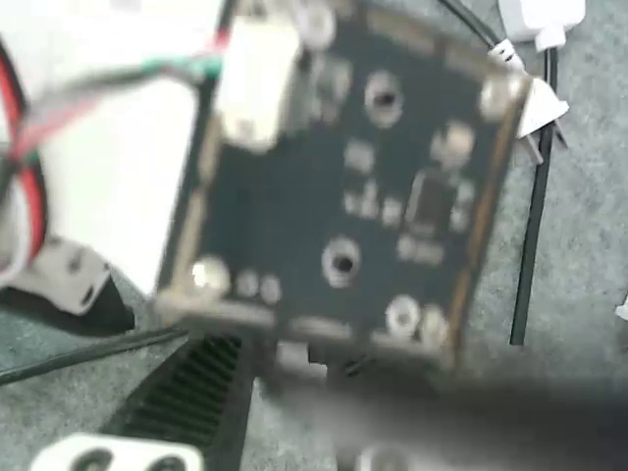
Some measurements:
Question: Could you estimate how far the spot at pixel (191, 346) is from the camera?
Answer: about 10.4 centimetres

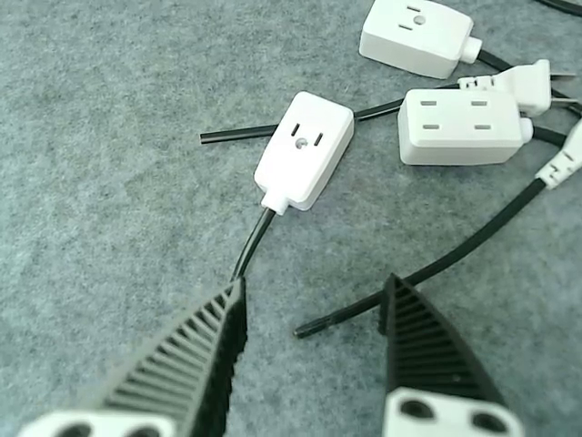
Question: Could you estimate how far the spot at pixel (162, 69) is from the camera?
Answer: about 22.4 centimetres

